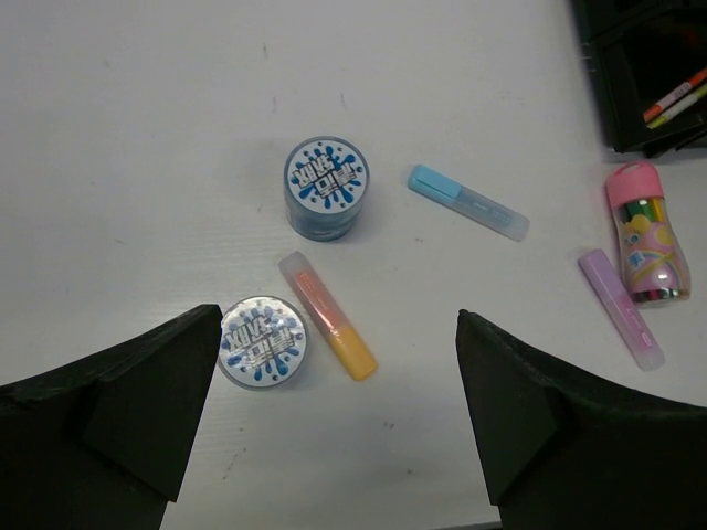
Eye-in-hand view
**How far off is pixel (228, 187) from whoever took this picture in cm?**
37.8 centimeters

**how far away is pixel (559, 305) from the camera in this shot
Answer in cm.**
39.4 centimeters

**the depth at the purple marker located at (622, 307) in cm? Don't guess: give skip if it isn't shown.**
38.6 centimeters

